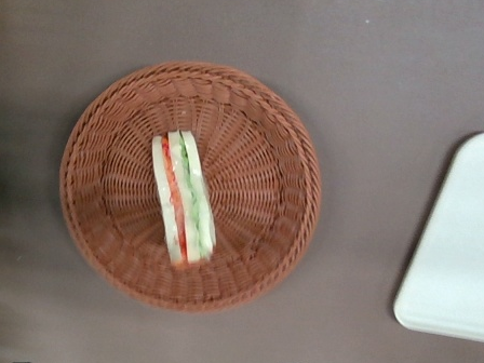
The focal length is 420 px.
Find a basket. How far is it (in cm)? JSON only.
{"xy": [96, 241], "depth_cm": 52.0}
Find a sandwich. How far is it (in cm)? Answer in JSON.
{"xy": [184, 198], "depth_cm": 43.7}
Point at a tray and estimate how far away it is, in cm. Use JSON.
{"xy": [480, 241], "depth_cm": 51.5}
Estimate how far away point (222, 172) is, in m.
0.49
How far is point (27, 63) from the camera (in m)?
0.48
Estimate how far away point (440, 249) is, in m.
0.52
